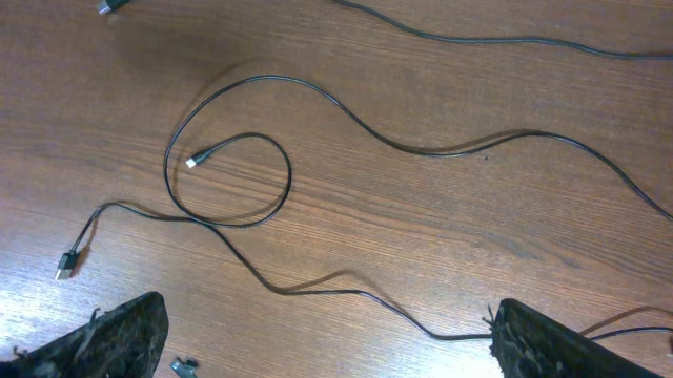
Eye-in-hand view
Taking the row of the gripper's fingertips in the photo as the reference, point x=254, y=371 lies below it.
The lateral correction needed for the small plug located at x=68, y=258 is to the left.
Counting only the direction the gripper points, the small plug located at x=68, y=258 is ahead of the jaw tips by 221 mm.
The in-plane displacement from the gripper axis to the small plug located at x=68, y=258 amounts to 282 mm to the left and 146 mm down.
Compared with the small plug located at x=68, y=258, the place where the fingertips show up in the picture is lower.
